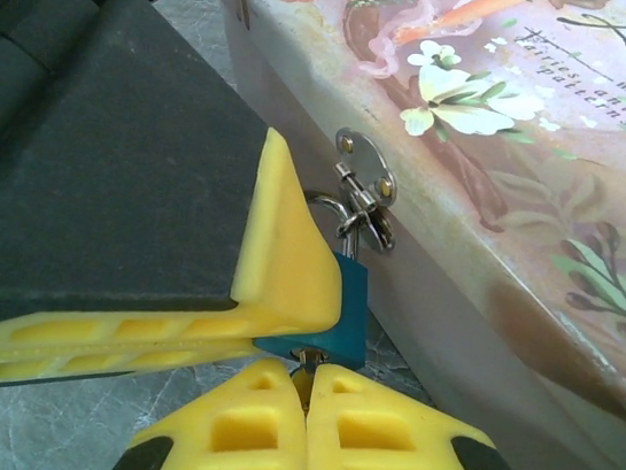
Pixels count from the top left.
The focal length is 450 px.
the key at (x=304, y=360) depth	10 cm
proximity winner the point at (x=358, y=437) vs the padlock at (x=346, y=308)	The point at (x=358, y=437)
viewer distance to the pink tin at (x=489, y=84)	11 cm
